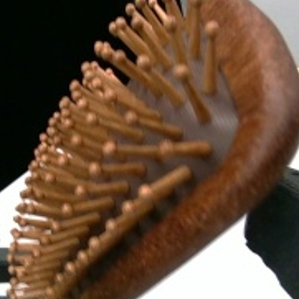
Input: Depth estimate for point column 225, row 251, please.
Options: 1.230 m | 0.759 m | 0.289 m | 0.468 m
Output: 0.289 m
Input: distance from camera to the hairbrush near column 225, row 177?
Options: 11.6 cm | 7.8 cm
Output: 7.8 cm
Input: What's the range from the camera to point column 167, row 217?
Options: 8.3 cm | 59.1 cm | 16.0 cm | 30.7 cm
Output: 8.3 cm
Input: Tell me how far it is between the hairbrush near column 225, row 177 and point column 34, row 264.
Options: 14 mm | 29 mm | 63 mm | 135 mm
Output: 63 mm
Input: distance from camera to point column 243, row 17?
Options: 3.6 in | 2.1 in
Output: 3.6 in
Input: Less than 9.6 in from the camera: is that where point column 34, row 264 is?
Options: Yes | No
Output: Yes
